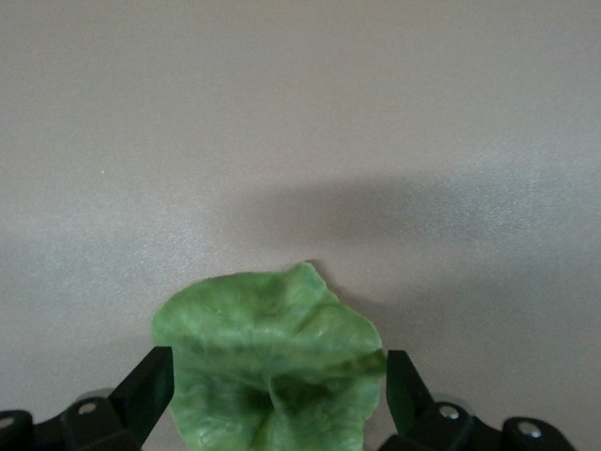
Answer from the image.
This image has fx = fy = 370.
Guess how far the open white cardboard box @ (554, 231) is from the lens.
I can't answer that: there isn't an open white cardboard box in the photo.
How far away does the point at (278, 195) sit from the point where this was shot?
Looking through the camera, the point at (278, 195) is about 17.5 centimetres away.
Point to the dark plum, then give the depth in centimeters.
I can't spot any dark plum.
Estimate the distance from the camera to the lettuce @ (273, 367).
Relative to the camera, the lettuce @ (273, 367) sits at a depth of 15.6 centimetres.
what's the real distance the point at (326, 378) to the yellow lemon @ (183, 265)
I can't answer that: there isn't a yellow lemon in the photo.
